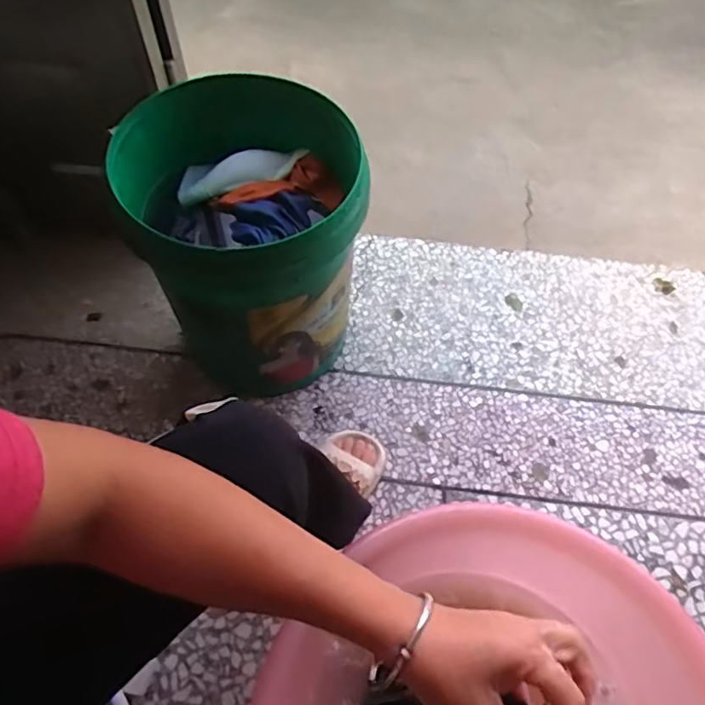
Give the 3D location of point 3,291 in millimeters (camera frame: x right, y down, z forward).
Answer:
(-643, -113, 1049)

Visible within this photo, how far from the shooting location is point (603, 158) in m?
1.323

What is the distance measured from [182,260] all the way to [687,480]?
0.810 metres

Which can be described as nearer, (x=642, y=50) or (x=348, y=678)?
(x=348, y=678)

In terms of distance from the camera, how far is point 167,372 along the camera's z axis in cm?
99.7

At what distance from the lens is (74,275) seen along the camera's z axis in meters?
1.094

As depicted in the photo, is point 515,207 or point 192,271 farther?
point 515,207

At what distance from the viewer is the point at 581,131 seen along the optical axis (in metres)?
1.454

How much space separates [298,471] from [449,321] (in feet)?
2.118

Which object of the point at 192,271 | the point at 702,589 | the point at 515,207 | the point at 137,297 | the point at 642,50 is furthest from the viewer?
the point at 642,50

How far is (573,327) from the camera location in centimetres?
102.4

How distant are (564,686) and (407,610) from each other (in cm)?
10.2

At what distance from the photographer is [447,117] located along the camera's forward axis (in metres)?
1.506

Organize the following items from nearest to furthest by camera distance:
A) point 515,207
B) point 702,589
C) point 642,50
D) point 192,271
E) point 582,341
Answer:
point 192,271, point 702,589, point 582,341, point 515,207, point 642,50

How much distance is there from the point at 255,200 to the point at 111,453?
1.745 feet

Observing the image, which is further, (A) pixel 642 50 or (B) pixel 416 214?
(A) pixel 642 50

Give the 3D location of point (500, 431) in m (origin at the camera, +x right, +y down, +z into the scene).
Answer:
(0.238, 0.127, 0.911)

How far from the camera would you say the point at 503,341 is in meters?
1.004

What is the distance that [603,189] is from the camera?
1.233 meters

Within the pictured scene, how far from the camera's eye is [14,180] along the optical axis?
1154 mm

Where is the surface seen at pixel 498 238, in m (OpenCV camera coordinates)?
(0.299, -0.234, 1.163)

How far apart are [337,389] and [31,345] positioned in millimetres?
551

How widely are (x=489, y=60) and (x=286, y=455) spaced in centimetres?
160.6
